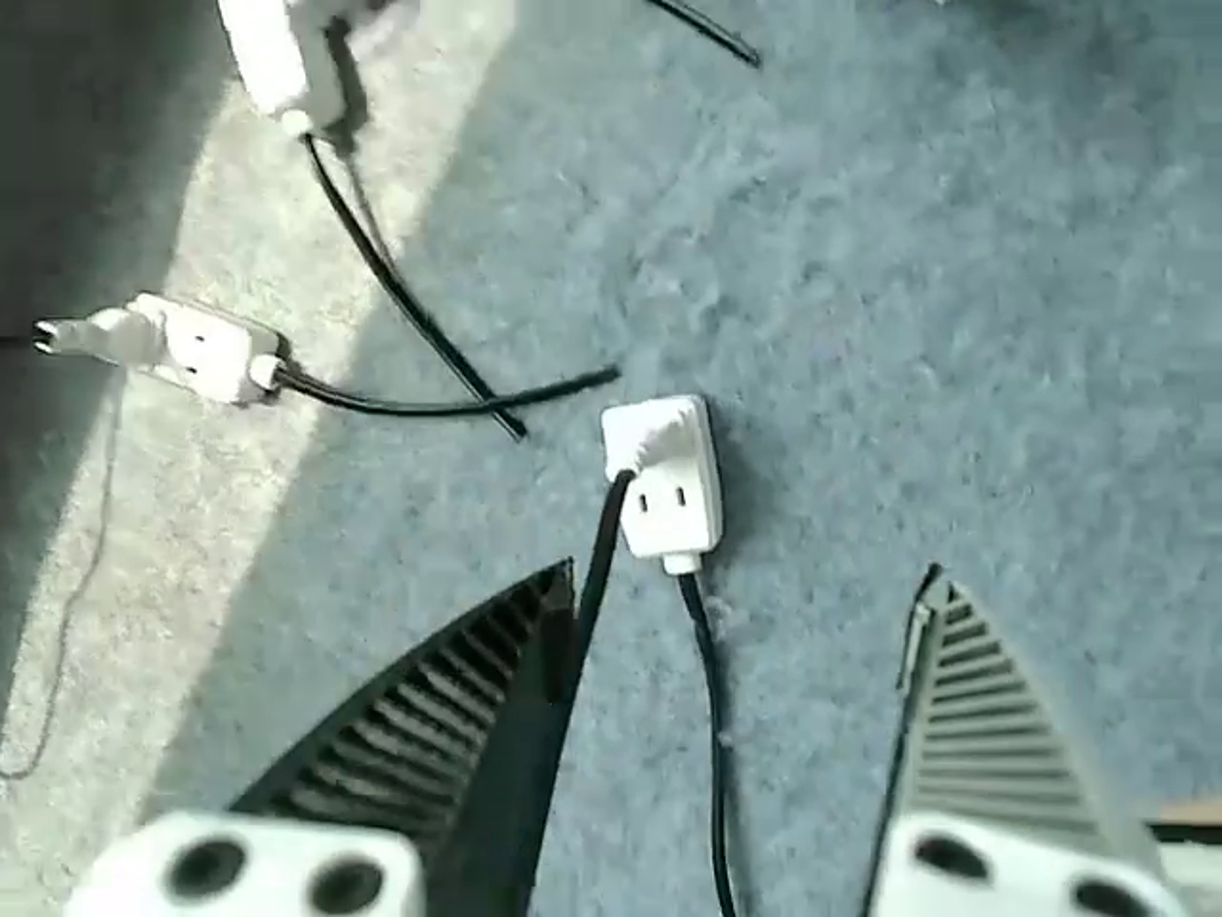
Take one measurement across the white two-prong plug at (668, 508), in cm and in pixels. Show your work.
Physical size ≈ 5.5 cm
Endpoints: (651, 402), (679, 573)
Size in pixels = sqrt((679 - 651)^2 + (573 - 402)^2) = 173 px
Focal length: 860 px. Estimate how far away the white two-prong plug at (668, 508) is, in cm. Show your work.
Depth = focal length * physical size / size in pixels = 860 * 5.5 / 173 = 27.3 cm
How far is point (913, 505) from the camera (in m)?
0.260
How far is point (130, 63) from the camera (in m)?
0.322
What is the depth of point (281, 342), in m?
0.314
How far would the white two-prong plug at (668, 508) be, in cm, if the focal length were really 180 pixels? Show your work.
Depth = focal length * physical size / size in pixels = 180 * 5.5 / 173 = 5.7 cm
